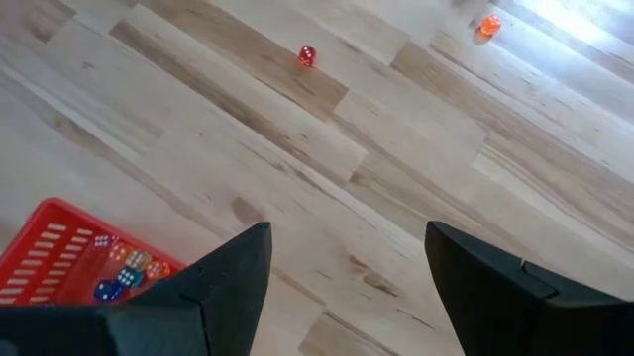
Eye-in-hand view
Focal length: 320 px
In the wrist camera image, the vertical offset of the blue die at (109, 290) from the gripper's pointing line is 11.4cm down.
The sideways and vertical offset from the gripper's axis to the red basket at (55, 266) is 21.7cm left and 9.5cm down.
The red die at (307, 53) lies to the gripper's left.
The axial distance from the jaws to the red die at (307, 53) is 23.7cm.
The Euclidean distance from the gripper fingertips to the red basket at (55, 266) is 26.2cm.
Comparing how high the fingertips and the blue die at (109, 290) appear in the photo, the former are higher.
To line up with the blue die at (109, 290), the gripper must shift left.
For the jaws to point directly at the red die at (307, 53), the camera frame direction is up.
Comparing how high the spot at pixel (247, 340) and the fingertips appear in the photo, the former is lower.
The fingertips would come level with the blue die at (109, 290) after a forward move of 10.6cm.
